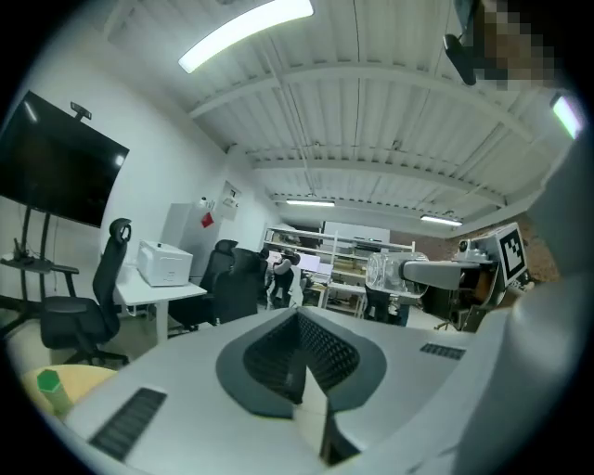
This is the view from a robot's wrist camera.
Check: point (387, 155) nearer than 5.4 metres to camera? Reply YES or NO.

YES.

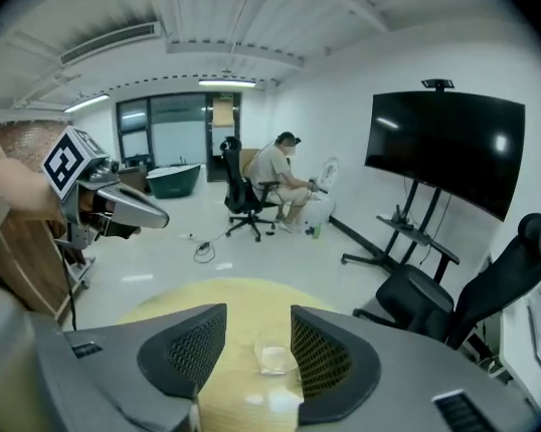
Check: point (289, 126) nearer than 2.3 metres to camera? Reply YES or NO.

NO.

